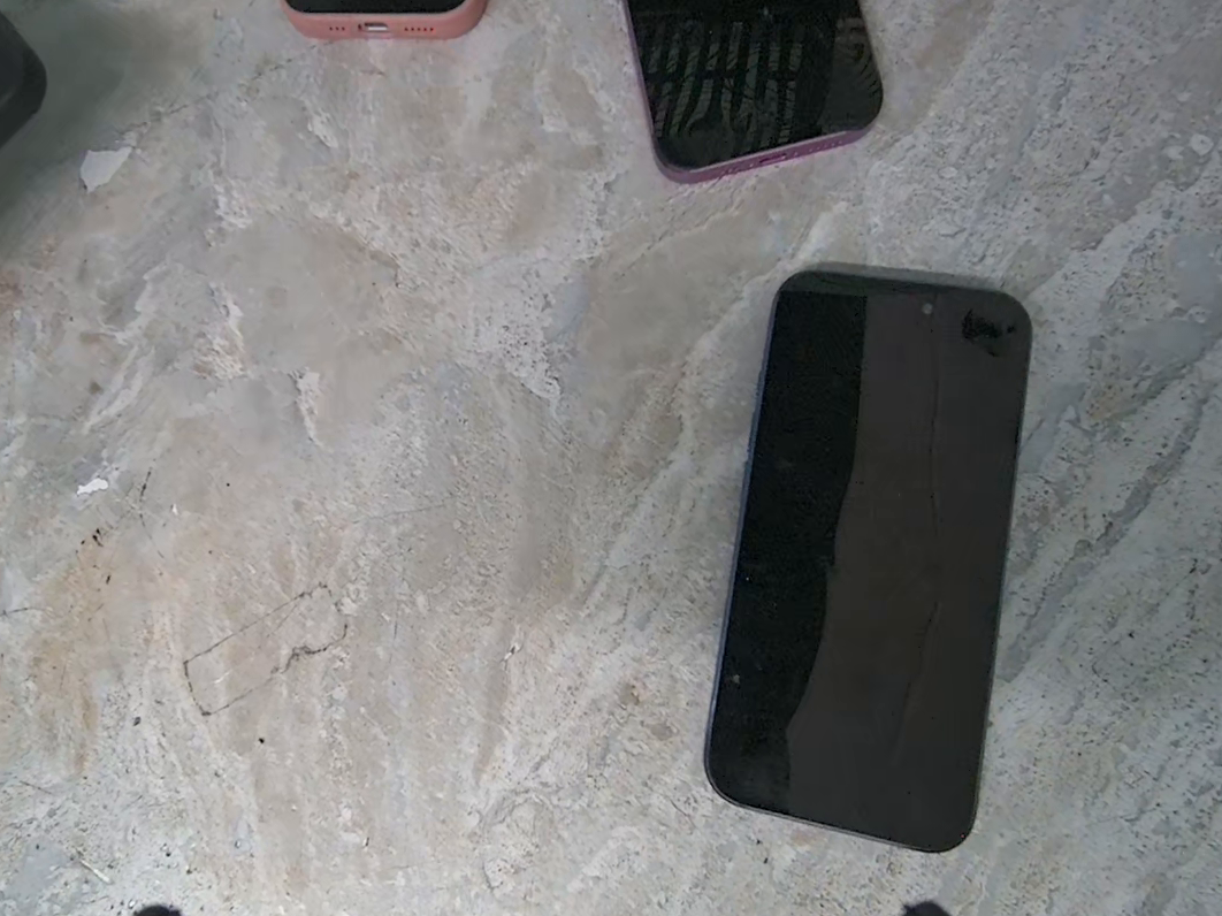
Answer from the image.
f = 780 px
Looking at the gripper camera image, is the glossy black phone near 895,376 narrower than 38 mm? Nope
Direction check: does moving the pink-cased phone near 328,25 to the glossy black phone near 895,376 mean going left or right in the image? Right
Reply with right or left: which side of the pink-cased phone near 328,25 is the purple-edged phone near 749,36 on in the image? Right
vertically in the picture, does the glossy black phone near 895,376 go down or up to reach the pink-cased phone near 328,25? Up
